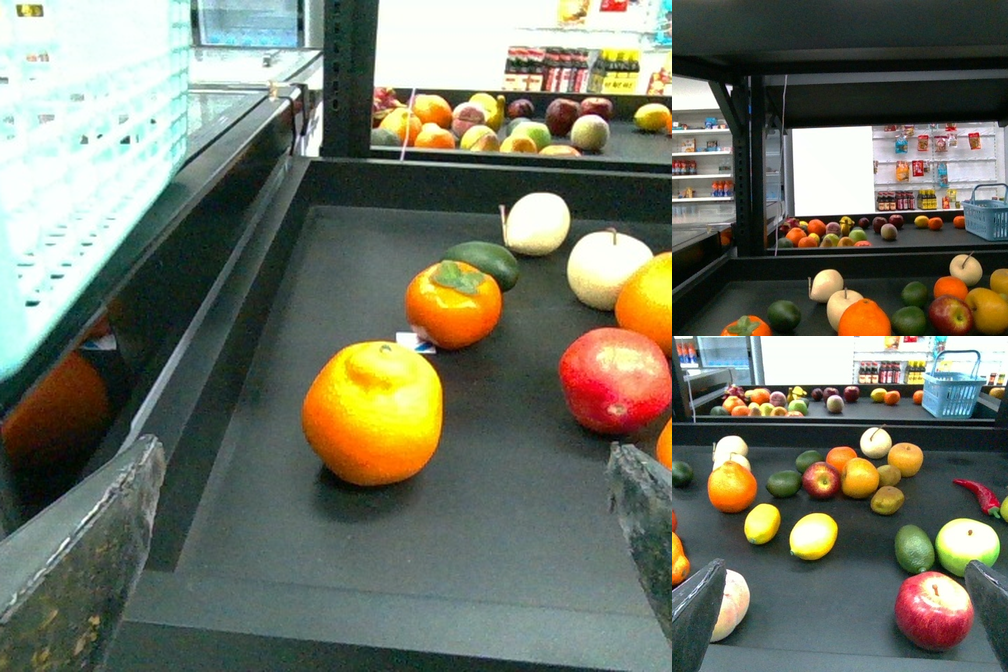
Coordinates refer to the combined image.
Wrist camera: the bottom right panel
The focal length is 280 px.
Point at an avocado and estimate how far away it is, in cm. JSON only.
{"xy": [915, 548], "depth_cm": 41.0}
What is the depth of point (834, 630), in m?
0.35
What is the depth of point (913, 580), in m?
0.33
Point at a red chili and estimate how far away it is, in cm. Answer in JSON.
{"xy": [978, 495], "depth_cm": 61.6}
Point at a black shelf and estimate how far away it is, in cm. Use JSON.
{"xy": [834, 615], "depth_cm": 36.7}
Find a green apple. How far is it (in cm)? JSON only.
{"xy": [967, 542], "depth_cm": 39.3}
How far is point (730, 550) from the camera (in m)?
0.48
